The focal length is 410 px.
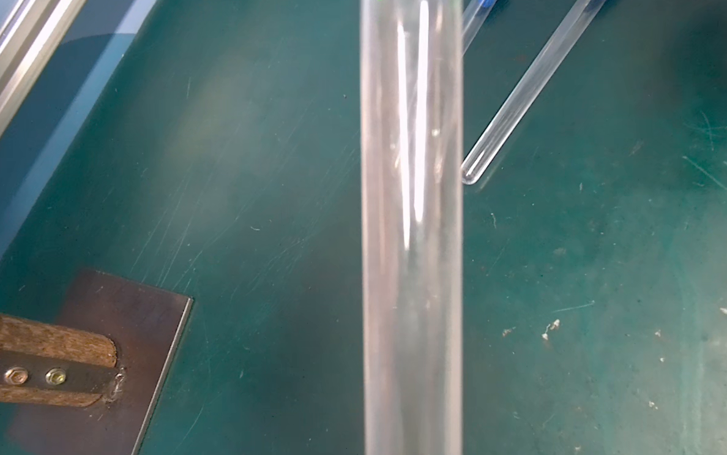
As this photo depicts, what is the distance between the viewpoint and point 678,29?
9.24 inches

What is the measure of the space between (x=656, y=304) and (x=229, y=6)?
0.431 metres

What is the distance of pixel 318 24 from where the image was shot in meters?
0.367

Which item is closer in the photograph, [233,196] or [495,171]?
[495,171]

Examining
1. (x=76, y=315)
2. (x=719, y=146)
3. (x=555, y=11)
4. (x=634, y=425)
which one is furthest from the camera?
(x=76, y=315)

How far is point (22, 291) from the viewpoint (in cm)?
40.9

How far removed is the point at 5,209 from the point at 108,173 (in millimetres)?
121

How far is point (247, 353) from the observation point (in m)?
0.283

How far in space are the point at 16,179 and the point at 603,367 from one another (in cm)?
53.7

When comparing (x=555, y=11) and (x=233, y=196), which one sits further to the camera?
(x=233, y=196)

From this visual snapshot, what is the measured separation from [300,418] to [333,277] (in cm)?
8.4

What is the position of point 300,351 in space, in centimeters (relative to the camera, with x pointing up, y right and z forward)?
(-7.6, -3.9, 26.7)

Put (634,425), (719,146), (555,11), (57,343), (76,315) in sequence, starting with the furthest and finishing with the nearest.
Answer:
(76,315), (57,343), (555,11), (719,146), (634,425)

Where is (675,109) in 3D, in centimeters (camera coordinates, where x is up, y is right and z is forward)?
(6.2, 17.7, 22.0)

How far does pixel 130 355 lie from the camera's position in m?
0.323

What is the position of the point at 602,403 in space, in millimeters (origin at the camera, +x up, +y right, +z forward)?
(-82, 119, 186)

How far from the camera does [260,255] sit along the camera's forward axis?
0.308m

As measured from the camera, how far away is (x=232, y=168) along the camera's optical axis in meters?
0.351

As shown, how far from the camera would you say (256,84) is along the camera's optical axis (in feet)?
1.225

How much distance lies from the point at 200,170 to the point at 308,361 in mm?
188

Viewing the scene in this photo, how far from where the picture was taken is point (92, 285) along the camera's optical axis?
368 mm

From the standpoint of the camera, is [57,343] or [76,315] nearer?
[57,343]

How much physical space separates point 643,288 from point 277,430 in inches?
8.83
